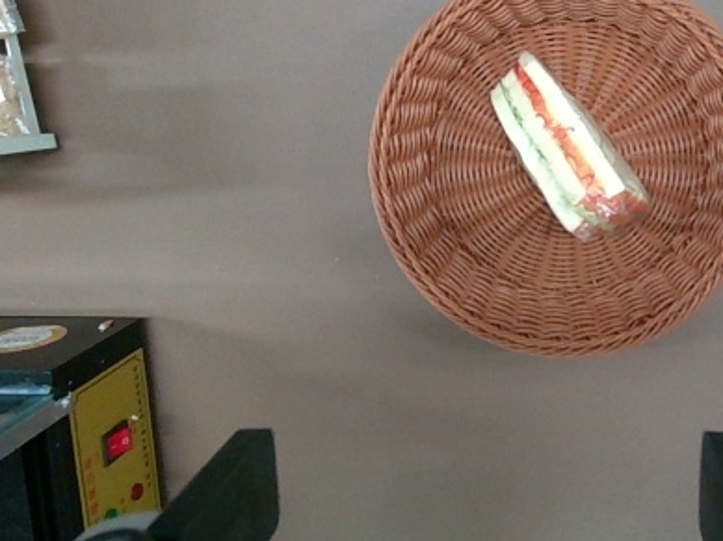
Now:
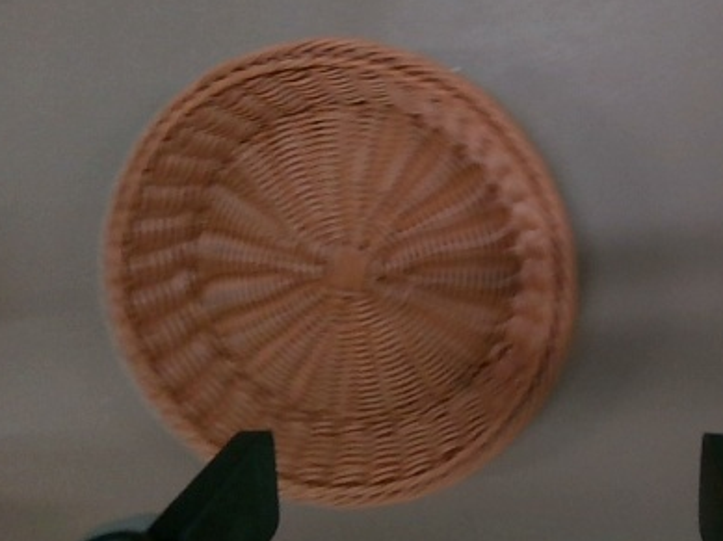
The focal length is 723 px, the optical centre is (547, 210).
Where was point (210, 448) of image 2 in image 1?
[445, 300]
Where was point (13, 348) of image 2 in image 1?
[263, 209]
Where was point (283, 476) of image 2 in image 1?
[500, 328]
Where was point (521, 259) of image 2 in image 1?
[712, 163]
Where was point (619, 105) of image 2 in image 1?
out of view
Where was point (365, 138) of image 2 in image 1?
[589, 50]
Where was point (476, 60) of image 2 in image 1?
out of view
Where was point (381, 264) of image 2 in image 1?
hidden
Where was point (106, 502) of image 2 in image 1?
[329, 345]
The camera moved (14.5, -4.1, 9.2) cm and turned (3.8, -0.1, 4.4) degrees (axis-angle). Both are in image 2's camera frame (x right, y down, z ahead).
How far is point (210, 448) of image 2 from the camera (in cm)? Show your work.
Same point in image 1: (445, 300)
Lens distortion: small
Corrected for the turn = (445, 300) rotated by (-3.8, 0.1, -4.4) degrees = (454, 357)
Shift in x = 454 - 210 = 244 px
Pixels from centre = 454 - 547 = -93 px
Depth = (focal length * move right - pixels from centre * move ahead) / shift = (723 * 14.5 - (-93) * 9.2) / 244 = (10483.5 - (-855.6)) / 244 = 11339.1 / 244 = 46.5 cm
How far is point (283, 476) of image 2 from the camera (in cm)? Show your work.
Same point in image 1: (500, 328)
Lens distortion: small
Corrected for the turn = (500, 328) rotated by (-3.8, 0.1, -4.4) degrees = (512, 381)
Shift in x = 512 - 283 = 229 px
Pixels from centre = 512 - 547 = -35 px
Depth = (focal length * move right - pixels from centre * move ahead) / shift = (723 * 14.5 - (-35) * 9.2) / 229 = (10483.5 - (-322)) / 229 = 10805.5 / 229 = 47.2 cm
